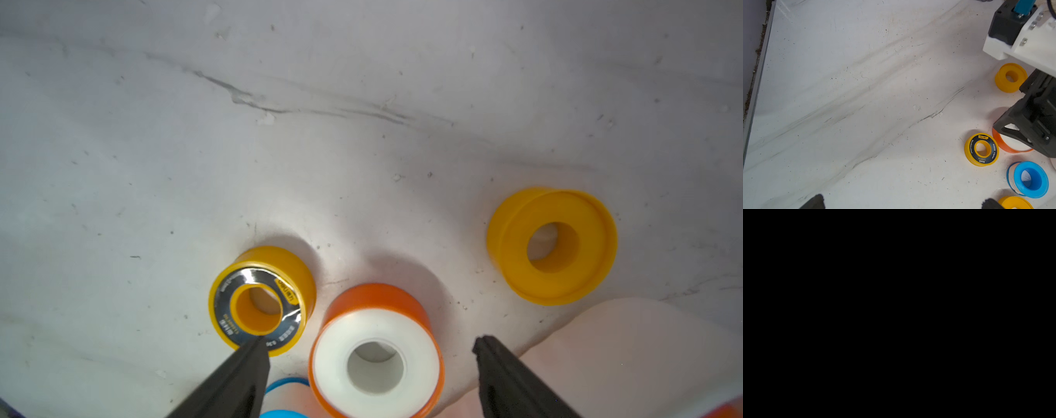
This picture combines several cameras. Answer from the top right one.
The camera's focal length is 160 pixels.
Left/right offset of the black-yellow spool at (981, 148) with respect to the end effector? A rough figure will do.
138 mm right.
How far ahead, along the approach direction, is the black-yellow spool at (981, 148) from the gripper fingers? A rough figure will do.
175 mm.
